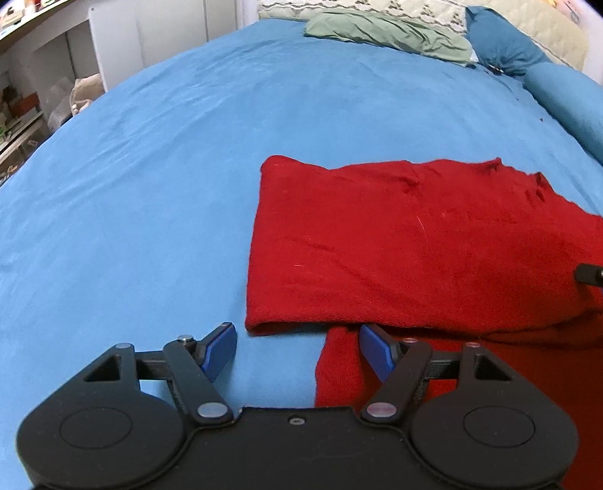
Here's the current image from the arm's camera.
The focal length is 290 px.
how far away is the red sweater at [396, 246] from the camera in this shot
Roughly 0.192 meters.

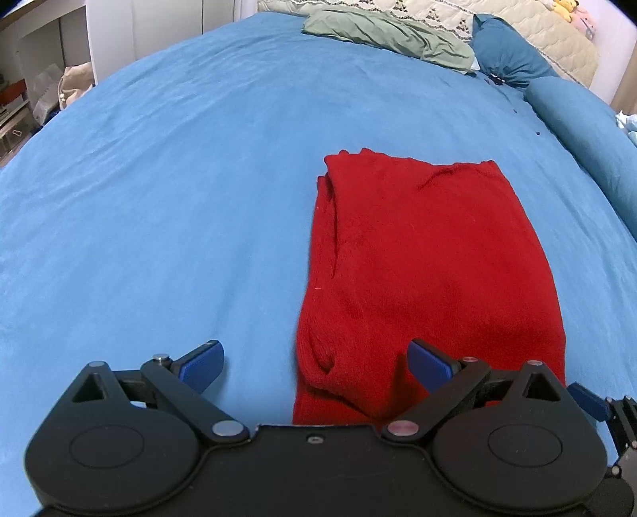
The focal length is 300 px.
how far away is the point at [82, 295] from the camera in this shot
Roughly 0.171 meters.

